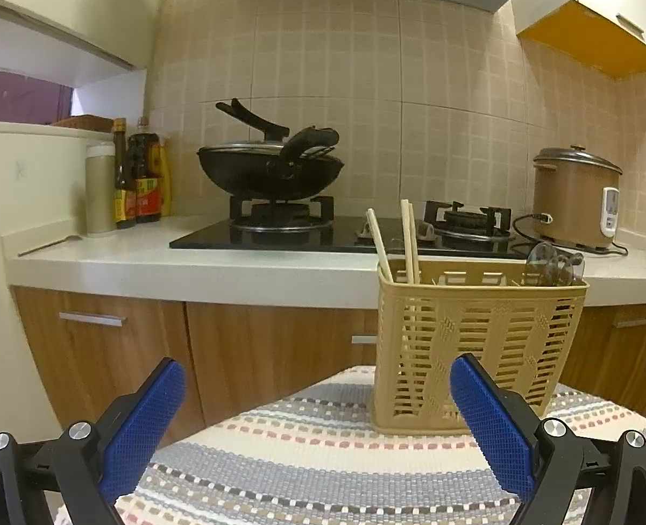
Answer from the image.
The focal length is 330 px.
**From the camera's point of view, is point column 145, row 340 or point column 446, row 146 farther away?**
The more distant is point column 446, row 146.

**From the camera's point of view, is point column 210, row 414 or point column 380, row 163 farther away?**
The more distant is point column 380, row 163.

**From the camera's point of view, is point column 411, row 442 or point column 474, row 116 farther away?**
The more distant is point column 474, row 116.

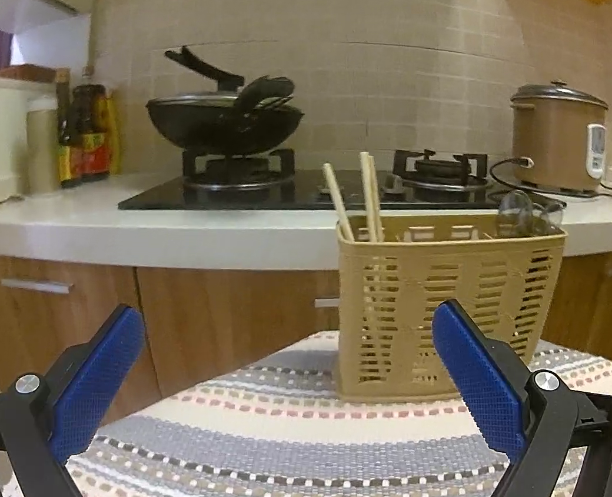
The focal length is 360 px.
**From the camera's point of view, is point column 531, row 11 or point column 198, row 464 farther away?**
The more distant is point column 531, row 11.

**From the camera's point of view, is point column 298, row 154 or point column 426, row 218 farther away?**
The more distant is point column 298, row 154.

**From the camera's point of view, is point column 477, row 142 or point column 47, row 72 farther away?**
The more distant is point column 477, row 142.

